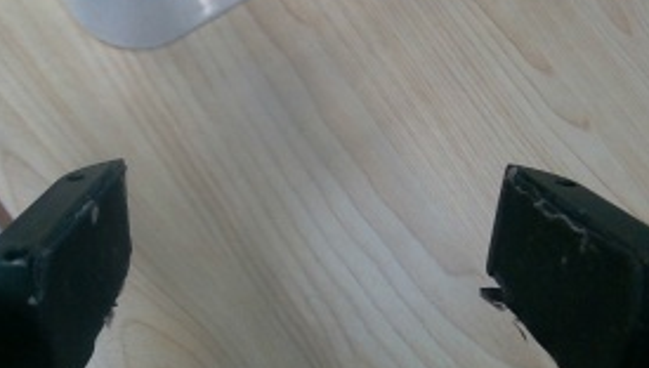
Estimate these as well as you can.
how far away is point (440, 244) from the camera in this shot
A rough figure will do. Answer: Approx. 230mm
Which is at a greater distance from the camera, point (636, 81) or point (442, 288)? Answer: Point (636, 81)
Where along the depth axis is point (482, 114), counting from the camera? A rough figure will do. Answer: Approx. 247mm
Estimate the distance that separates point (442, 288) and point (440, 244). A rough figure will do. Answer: Approx. 19mm
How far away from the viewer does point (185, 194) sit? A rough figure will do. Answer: Approx. 193mm
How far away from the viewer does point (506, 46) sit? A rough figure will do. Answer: Approx. 257mm
